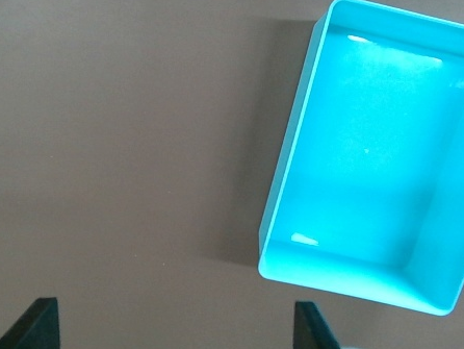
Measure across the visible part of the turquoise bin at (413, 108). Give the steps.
Actual span ≈ 31.9 cm
Edge pixels: (362, 297), (436, 19)
Apparent span = √((436 - 362)² + (297 - 19)²) = 288 px
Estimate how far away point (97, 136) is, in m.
0.542
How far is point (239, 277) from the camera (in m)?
0.583
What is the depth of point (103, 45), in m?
0.515
